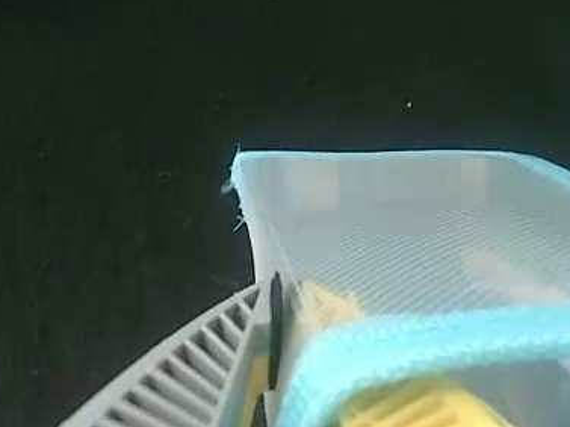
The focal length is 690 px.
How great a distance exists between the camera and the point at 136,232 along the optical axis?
0.312 metres

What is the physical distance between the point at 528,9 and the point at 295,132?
128 mm

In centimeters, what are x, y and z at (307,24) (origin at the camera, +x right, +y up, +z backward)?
(1.1, 9.2, -33.5)

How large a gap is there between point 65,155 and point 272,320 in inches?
8.99

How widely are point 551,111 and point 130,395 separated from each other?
258 mm

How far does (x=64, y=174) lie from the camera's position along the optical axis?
1.072ft

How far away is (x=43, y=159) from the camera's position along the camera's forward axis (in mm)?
331

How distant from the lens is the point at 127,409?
0.336ft

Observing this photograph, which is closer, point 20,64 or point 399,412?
point 399,412

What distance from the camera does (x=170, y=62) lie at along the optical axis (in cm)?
33.8

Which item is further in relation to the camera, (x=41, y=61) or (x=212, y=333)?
(x=41, y=61)

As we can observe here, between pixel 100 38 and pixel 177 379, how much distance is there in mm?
271

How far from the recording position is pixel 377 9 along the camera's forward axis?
1.092 ft

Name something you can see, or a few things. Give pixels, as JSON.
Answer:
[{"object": "translucent mesh pouch", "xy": [487, 243]}]

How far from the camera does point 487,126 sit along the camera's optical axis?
1.010 ft

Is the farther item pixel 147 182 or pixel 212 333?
pixel 147 182

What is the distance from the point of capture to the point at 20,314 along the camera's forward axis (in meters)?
0.309

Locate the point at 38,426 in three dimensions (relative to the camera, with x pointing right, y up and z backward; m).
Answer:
(-0.100, -0.087, -0.296)
